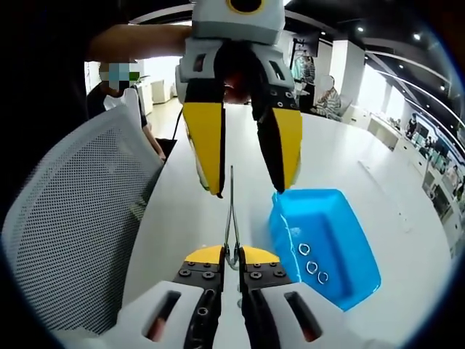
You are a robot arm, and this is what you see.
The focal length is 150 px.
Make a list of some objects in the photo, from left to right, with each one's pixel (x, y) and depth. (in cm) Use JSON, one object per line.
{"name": "silver metal ring", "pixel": [304, 249], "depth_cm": 17.9}
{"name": "blue plastic tray", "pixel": [320, 241], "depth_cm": 18.8}

